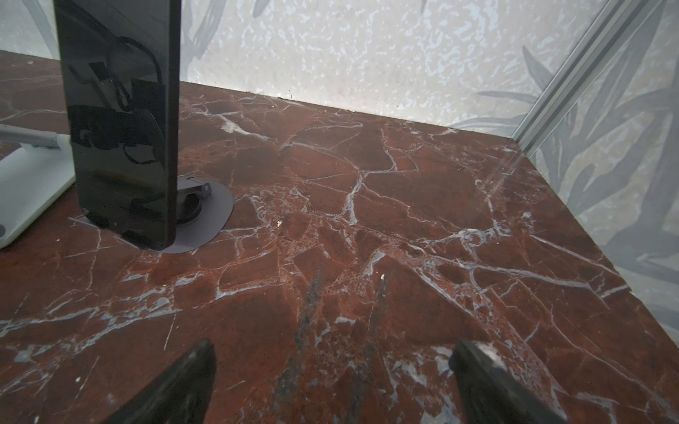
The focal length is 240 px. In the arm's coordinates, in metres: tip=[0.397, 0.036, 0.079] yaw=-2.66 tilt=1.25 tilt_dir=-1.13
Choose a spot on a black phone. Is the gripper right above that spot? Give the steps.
Black phone: pixel (121, 110)
Where the gripper would land: (314, 390)
Offset right in the picture: about -0.118 m
Offset up in the picture: about 0.100 m
Picture right, in the arm's axes = (cos(yaw), sin(yaw)) = (cos(-2.66), sin(-2.66)) = (-0.886, -0.463)
Picture up, in the arm's axes = (-sin(yaw), cos(yaw)) = (0.463, -0.886)
Move = offset right * picture right + offset up * picture up = -0.118 * (-0.886, -0.463) + 0.100 * (0.463, -0.886) = (0.151, -0.034) m
Target = tip + move = (0.397, 0.036) + (0.151, -0.034) = (0.548, 0.002) m
Distance to move = sqrt(0.151^2 + (-0.034)^2) = 0.155 m
Lined up (within 0.02 m)? 0.155 >= 0.02, so no
